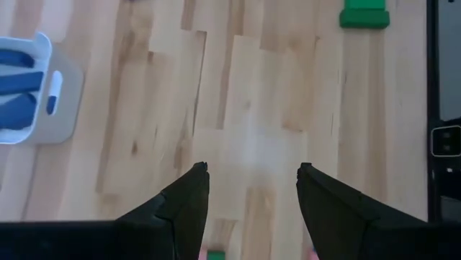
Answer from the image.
Sideways and up-down adjustment to point the claw at the green block @ column 356, row 18?
[1] left 18.6 cm, then up 10.0 cm [2] right 18.6 cm, then up 10.0 cm [3] right 18.6 cm, then down 10.0 cm [4] left 18.6 cm, then down 10.0 cm
Answer: 2
Give me the range from the camera to the dark blue block @ column 19, row 83.
[1] 48.5 cm [2] 22.6 cm [3] 33.1 cm [4] 71.0 cm
Answer: 3
How do I reposition the tool tip sideways and up or down so it's aimed at the dark blue block @ column 19, row 83?
[1] right 31.6 cm, then up 0.8 cm [2] left 31.6 cm, then up 0.8 cm
Answer: 2
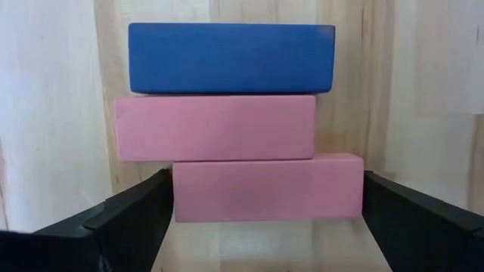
Give me the range from the camera to the pink block @ column 277, row 190.
[1] 9.2 cm [2] 6.1 cm [3] 21.1 cm [4] 13.9 cm
Answer: 1
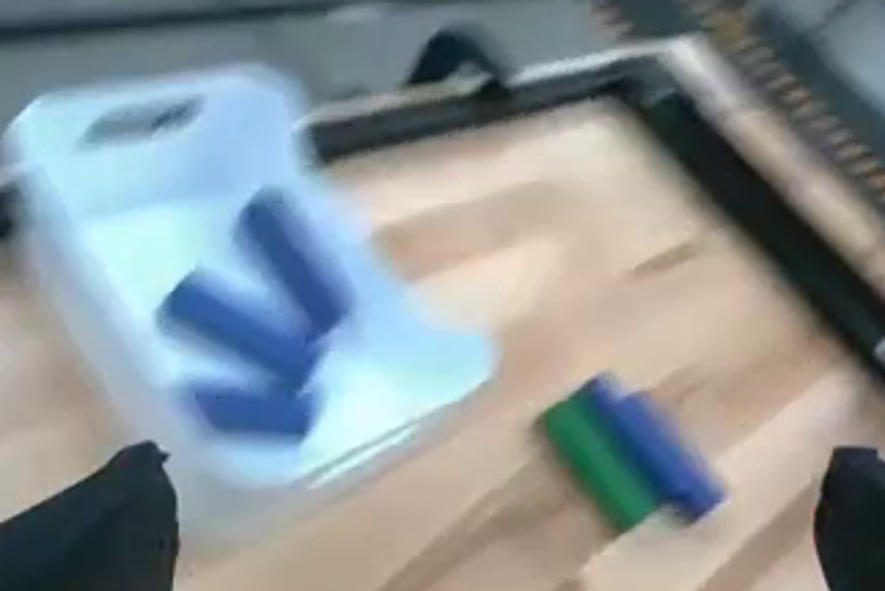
Give me the range from the camera to the green block @ column 608, row 476.
[1] 31.1 cm [2] 21.1 cm [3] 45.8 cm
Answer: 3
